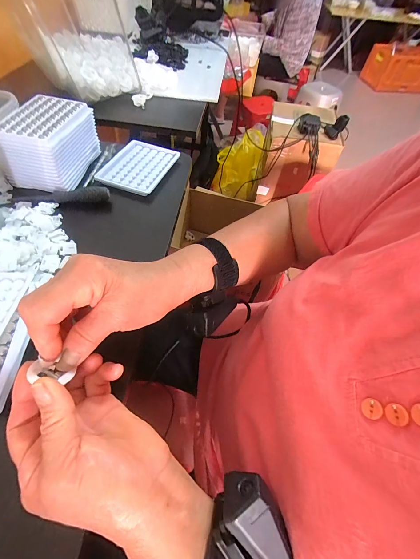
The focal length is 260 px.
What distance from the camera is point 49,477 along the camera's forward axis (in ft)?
0.517

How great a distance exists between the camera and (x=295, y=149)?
112.2 centimetres

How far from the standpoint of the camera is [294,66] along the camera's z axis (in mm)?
2098

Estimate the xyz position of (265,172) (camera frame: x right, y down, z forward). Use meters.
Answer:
(0.259, -0.507, 1.236)

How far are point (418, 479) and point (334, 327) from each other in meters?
0.094

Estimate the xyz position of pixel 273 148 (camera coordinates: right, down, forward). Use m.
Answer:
(0.276, -0.583, 1.158)

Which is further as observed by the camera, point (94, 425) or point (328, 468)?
point (94, 425)

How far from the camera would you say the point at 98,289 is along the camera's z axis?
0.190 m

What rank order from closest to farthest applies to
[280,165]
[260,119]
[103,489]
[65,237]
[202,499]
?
[103,489], [202,499], [65,237], [280,165], [260,119]

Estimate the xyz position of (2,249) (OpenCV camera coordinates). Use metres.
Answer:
(-0.262, -0.038, 0.321)

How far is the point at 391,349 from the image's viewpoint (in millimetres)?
178

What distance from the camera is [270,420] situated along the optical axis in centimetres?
23.6

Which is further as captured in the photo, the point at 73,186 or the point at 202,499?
the point at 73,186

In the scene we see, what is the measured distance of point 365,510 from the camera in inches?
6.24

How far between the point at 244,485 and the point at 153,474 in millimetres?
64

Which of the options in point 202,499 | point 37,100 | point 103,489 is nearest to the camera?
point 103,489

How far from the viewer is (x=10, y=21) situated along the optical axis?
1.815 feet

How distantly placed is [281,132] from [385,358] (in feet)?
3.972

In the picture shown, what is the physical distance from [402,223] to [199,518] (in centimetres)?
25.5

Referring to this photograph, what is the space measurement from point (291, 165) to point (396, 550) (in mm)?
1251

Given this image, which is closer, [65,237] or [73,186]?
[65,237]

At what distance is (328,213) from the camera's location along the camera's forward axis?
263 mm

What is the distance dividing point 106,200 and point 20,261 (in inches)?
5.80
